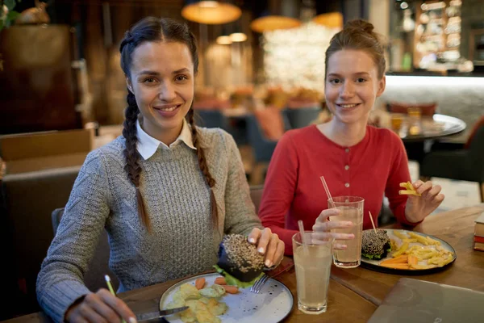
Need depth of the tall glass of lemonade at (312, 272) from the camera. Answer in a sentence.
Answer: The distance from the camera to the tall glass of lemonade at (312, 272) is 1.37 metres.
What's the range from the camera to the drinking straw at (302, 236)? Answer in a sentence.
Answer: In this image, the depth of the drinking straw at (302, 236) is roughly 1.40 metres.
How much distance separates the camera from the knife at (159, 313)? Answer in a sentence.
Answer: The knife at (159, 313) lies at roughly 1.33 metres from the camera.
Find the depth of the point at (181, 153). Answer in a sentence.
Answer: From the look of it, the point at (181, 153) is 1.76 metres from the camera.
